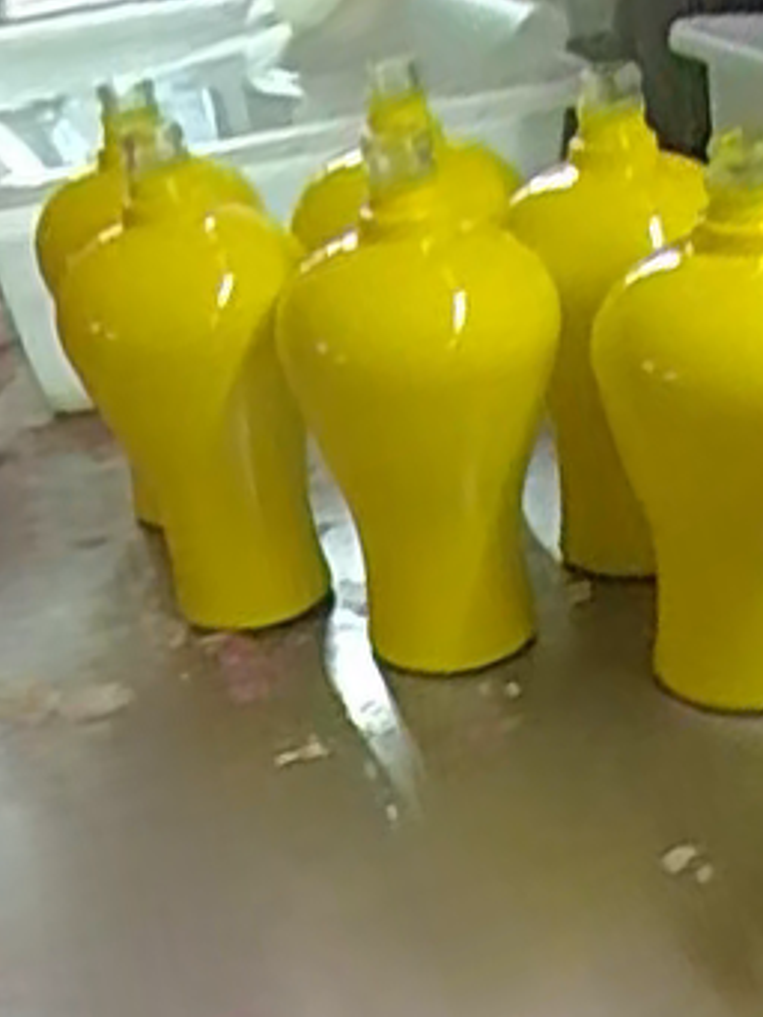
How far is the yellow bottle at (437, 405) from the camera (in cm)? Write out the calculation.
Edges: (410, 68), (410, 674)
Physical size: about 25.4 cm
Size in pixels = 674 - 68 = 606 px
Focal length: about 1720 px
Depth = focal length * physical size / size in pixels = 1720 * 25.4 / 606 = 72.1 cm
